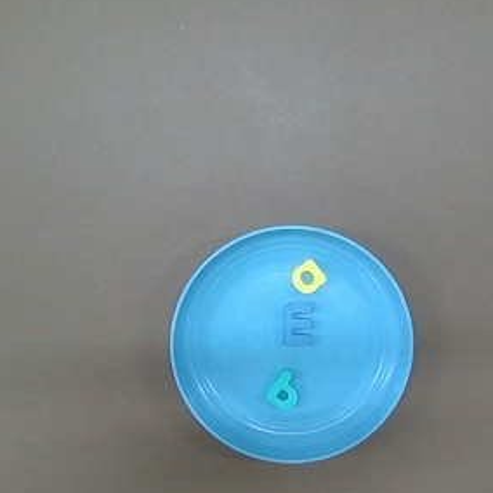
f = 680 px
### Does the blue plate seen at (292,332) measure less than 40 cm from side to side? Return a boolean.
true

### What depth would a depth sensor at the camera report for the blue plate seen at (292,332)? Use cm. Reply in plain English.
I'd estimate 56.3 cm.

